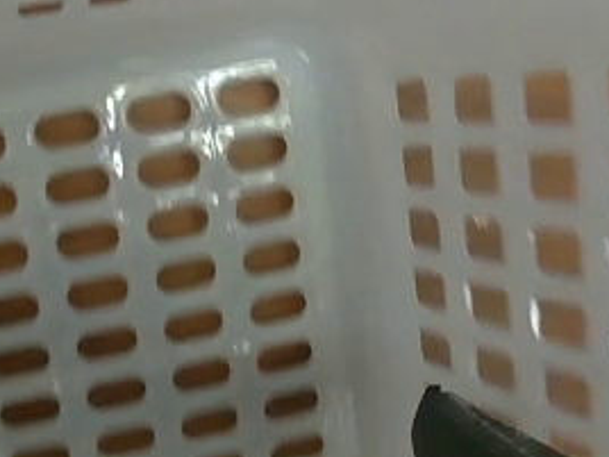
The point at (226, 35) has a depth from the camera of 15 centimetres.
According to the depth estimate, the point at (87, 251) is 15 centimetres from the camera.
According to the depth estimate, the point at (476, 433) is 13 centimetres from the camera.
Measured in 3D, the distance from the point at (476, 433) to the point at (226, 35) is 8 centimetres.
